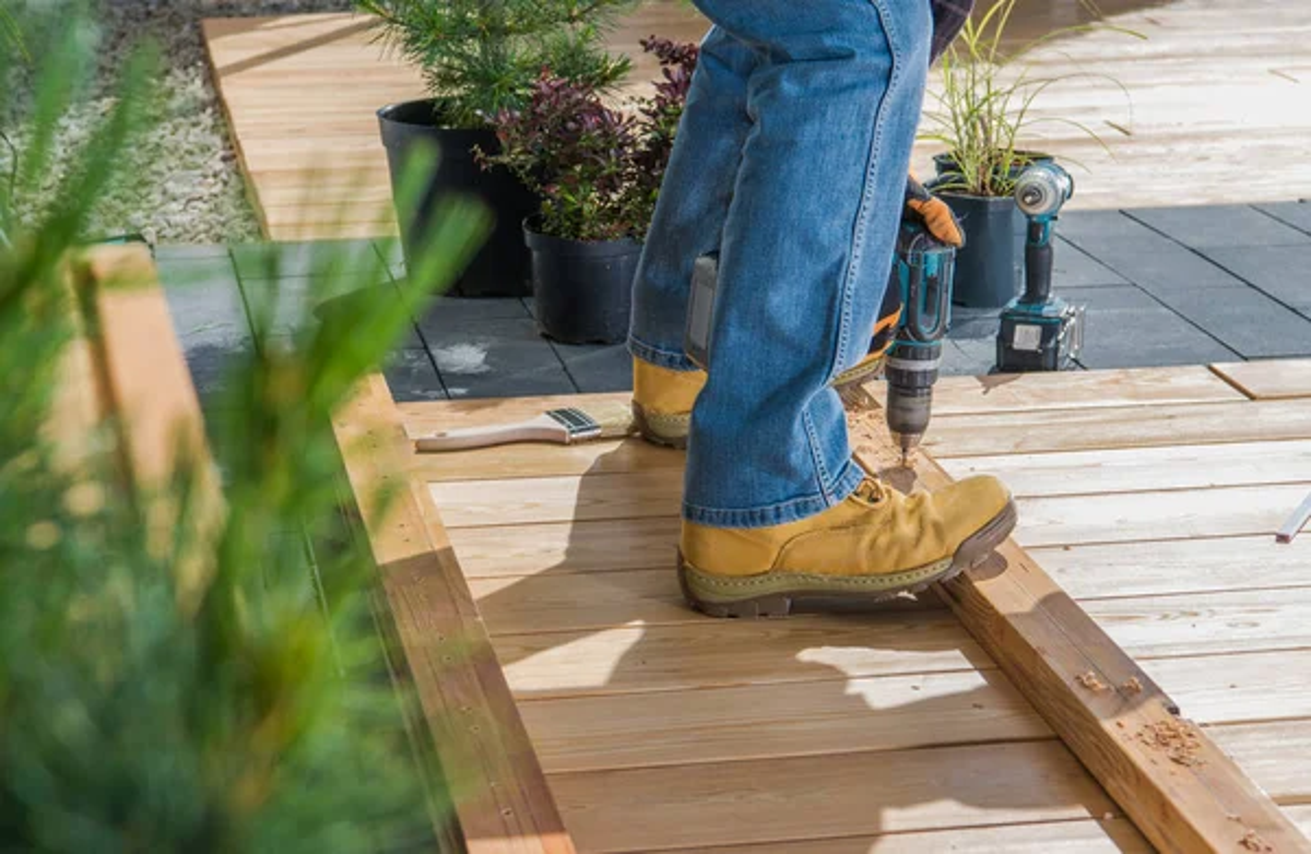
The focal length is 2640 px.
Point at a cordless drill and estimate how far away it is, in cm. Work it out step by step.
Location: (910, 339)
Endpoints: (689, 306), (945, 333)
Size in the image = sqrt((945 - 689)**2 + (333 - 306)**2) = 257 px
True size ~ 24.8 cm
Depth = focal length * true size / size in the image = 2640 * 24.8 / 257 = 254.8 cm
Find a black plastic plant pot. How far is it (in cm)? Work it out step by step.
Location: (462, 180)
Endpoints: (400, 103), (525, 295)
Size in the image = sqrt((525 - 400)**2 + (295 - 103)**2) = 229 px
True size ~ 28.6 cm
Depth = focal length * true size / size in the image = 2640 * 28.6 / 229 = 329.7 cm
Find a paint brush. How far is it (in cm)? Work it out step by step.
Location: (538, 429)
Endpoints: (416, 444), (632, 418)
Size in the image = sqrt((632 - 416)**2 + (444 - 418)**2) = 218 px
True size ~ 22.7 cm
Depth = focal length * true size / size in the image = 2640 * 22.7 / 218 = 274.9 cm
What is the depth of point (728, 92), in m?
2.51
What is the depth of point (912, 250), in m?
2.55
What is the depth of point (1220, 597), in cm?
237.7
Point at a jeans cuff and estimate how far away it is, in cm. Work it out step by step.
Location: (781, 509)
Endpoints: (684, 518), (866, 477)
Size in the image = sqrt((866 - 684)**2 + (518 - 477)**2) = 187 px
True size ~ 16.5 cm
Depth = focal length * true size / size in the image = 2640 * 16.5 / 187 = 232.9 cm
